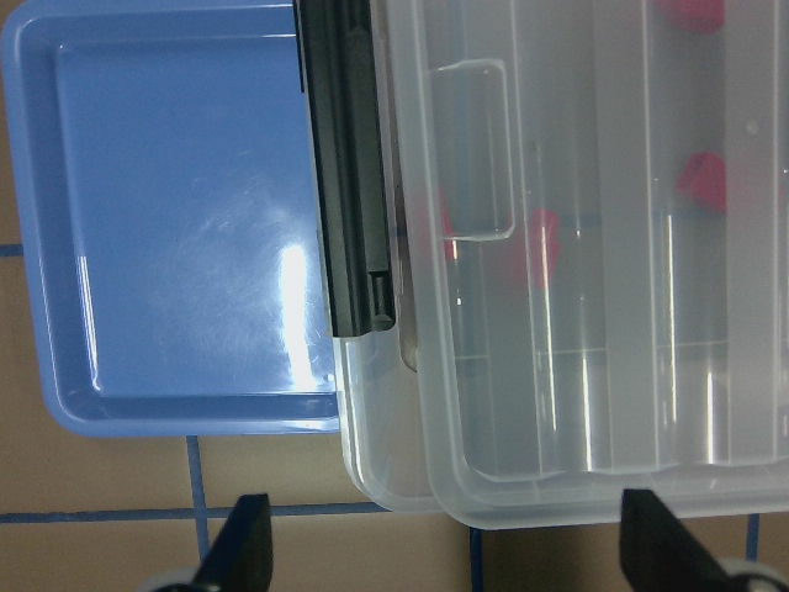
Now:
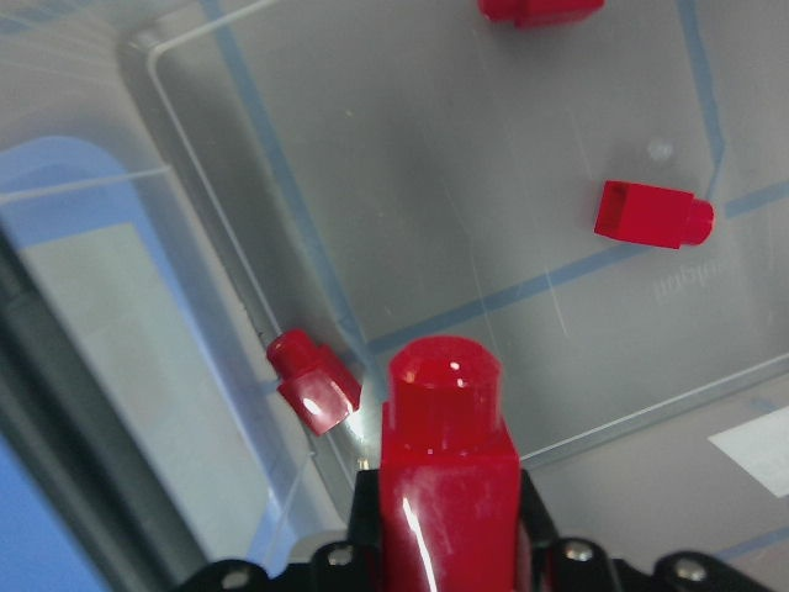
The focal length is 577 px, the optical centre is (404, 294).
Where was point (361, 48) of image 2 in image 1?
out of view
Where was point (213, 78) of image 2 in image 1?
out of view
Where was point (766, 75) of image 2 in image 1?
out of view
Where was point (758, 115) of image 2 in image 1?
out of view
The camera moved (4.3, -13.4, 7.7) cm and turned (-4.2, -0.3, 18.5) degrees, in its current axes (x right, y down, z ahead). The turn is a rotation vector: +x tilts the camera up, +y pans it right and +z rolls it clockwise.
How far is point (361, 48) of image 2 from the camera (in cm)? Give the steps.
Match in image 1: out of view, so can't triangulate
Depth ~ 32.7 cm
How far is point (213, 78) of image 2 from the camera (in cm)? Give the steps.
Match in image 1: out of view, so can't triangulate
Depth ~ 32.6 cm
